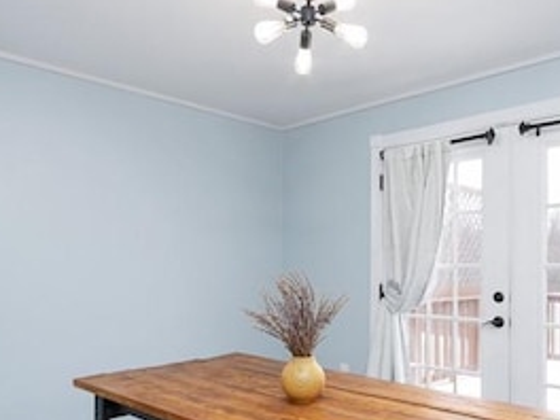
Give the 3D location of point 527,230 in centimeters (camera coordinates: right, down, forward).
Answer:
(145, 14, 310)

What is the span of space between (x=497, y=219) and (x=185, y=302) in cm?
222

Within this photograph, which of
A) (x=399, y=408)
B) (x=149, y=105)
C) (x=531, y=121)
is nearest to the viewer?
(x=399, y=408)

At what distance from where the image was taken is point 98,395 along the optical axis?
2.23 m

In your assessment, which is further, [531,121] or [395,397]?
[531,121]

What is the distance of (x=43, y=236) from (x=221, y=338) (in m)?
1.52

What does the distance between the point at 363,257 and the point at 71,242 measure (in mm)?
2007

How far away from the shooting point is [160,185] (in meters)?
3.90

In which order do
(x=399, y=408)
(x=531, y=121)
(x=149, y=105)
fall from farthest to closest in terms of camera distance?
(x=149, y=105) → (x=531, y=121) → (x=399, y=408)

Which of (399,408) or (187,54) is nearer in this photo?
(399,408)

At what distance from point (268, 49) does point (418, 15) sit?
867mm

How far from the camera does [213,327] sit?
4068mm

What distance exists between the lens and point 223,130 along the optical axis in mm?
4348

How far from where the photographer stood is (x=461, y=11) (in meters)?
2.65

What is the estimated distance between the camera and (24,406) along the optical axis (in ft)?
10.1

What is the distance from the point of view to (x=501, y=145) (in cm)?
327

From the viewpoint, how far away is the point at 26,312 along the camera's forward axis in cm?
317

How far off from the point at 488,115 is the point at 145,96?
89.9 inches

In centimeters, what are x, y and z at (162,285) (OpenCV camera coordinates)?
(-83, 56, 382)

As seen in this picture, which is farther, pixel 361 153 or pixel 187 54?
pixel 361 153

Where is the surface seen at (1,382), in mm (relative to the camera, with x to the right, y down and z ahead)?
(-1582, 1002, 3026)

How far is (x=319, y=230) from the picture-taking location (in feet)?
14.2

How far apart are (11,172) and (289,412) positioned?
2315mm
